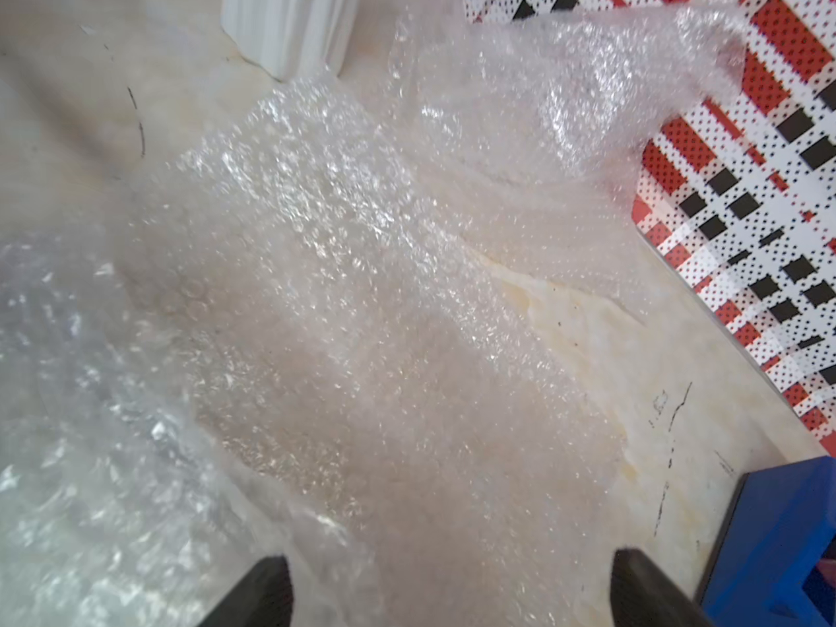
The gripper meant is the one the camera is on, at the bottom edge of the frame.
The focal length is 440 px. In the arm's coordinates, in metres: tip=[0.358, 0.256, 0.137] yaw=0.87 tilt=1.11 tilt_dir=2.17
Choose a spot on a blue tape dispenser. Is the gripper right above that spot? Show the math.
Blue tape dispenser: pixel (788, 568)
Where the gripper would land: (312, 619)
Gap right in the image ≈ 0.261 m
Gap up in the image ≈ 0.028 m
Image right, in the arm's axes = (cos(yaw), sin(yaw)) = (cos(0.87), sin(0.87)) = (0.645, 0.764)
Image up, in the arm's axes = (-sin(yaw), cos(yaw)) = (-0.764, 0.645)
Move = gap right × image right + gap up × image up = 0.261 × (0.645, 0.764) + 0.028 × (-0.764, 0.645) = (0.147, 0.217) m
Target = tip + move = (0.358, 0.256) + (0.147, 0.217) = (0.505, 0.473) m
Length of the move = √(0.147² + 0.217²) = 0.262 m
Lined up (within 0.02 m)? 0.262 ≥ 0.02, so no
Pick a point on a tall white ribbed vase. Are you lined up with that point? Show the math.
Tall white ribbed vase: pixel (295, 5)
Where the gripper would land: (312, 619)
Gap right in the image ≈ -0.077 m
Gap up in the image ≈ 0.291 m
Image right, in the arm's axes = (cos(yaw), sin(yaw)) = (cos(0.87), sin(0.87)) = (0.645, 0.764)
Image up, in the arm's axes = (-sin(yaw), cos(yaw)) = (-0.764, 0.645)
Move = gap right × image right + gap up × image up = -0.077 × (0.645, 0.764) + 0.291 × (-0.764, 0.645) = (-0.272, 0.129) m
Target = tip + move = (0.358, 0.256) + (-0.272, 0.129) = (0.086, 0.385) m
Length of the move = √((-0.272)² + 0.129²) = 0.301 m
Lined up (within 0.02 m)? 0.301 ≥ 0.02, so no
